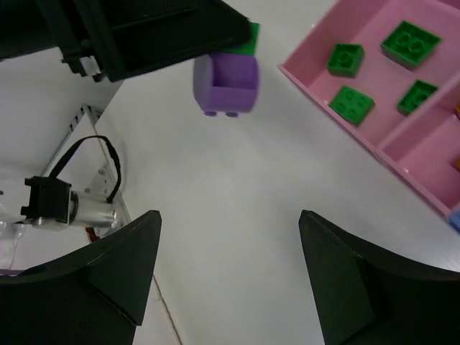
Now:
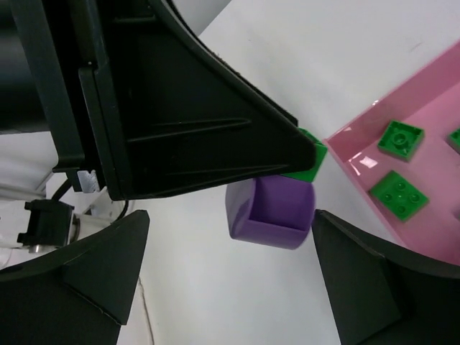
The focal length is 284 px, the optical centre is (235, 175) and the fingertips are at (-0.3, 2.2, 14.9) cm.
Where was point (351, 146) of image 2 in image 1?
[306, 73]
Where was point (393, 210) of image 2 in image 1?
[346, 115]
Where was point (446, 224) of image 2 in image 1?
[391, 118]
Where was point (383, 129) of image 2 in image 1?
[329, 52]
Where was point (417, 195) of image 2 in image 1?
[364, 99]
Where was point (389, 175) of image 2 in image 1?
[340, 90]
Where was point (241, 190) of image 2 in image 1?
[204, 72]
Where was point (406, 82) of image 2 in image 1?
[337, 2]
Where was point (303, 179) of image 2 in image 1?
[247, 53]
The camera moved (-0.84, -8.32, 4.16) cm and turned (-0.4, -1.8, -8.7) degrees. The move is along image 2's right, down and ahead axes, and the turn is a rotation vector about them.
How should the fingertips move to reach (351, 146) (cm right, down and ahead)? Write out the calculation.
In image 1: (306, 73)
Lens distortion: small
Corrected for the turn = (306, 73) rotated by (0.4, 1.8, 8.7) degrees = (331, 83)
Disparity in y = 83 - 146 = -63 px
Pixels from centre = 83 - 175 = -92 px
Depth = (focal length * move down - pixels from centre * move ahead) / disparity = (284 * (-8.32) - (-92) * 4.16) / (-63) = (-2362.88 - (-382.72)) / (-63) = -1980.16 / (-63) = 31.4 cm
Right of the camera ~ 13.0 cm
Down from the camera ~ -3.2 cm
Offset = (right, down, depth) - fingertips = (13.0, -3.2, 31.4) - (-0.3, 2.2, 14.9) = (13.3, -5.4, 16.5) cm
Between the fingers? no
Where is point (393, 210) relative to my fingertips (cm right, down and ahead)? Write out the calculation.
In image 1: (346, 115)
Lens distortion: small
Corrected for the turn = (346, 115) rotated by (0.4, 1.8, 8.7) degrees = (365, 131)
Disparity in y = 131 - 210 = -79 px
Pixels from centre = 131 - 175 = -44 px
Depth = (focal length * move down - pixels from centre * move ahead) / disparity = (284 * (-8.32) - (-44) * 4.16) / (-79) = (-2362.88 - (-183.04)) / (-79) = -2179.84 / (-79) = 27.6 cm
Right of the camera ~ 15.6 cm
Down from the camera ~ 3.4 cm
Offset = (right, down, depth) - fingertips = (15.6, 3.4, 27.6) - (-0.3, 2.2, 14.9) = (15.9, 1.2, 12.7) cm
Between the fingers? no
